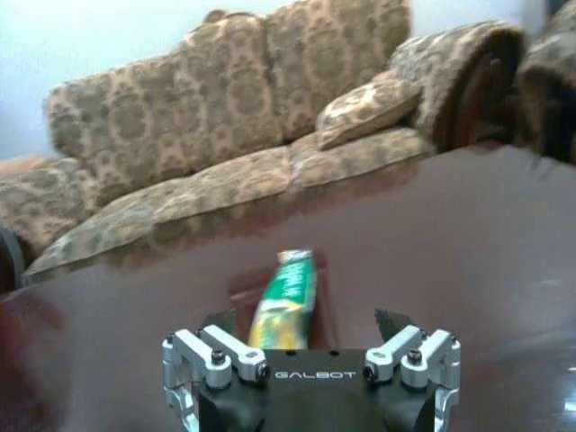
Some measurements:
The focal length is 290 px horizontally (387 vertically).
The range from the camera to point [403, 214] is 548 millimetres.
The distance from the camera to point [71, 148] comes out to 1662 millimetres.
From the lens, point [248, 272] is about 544 millimetres away.
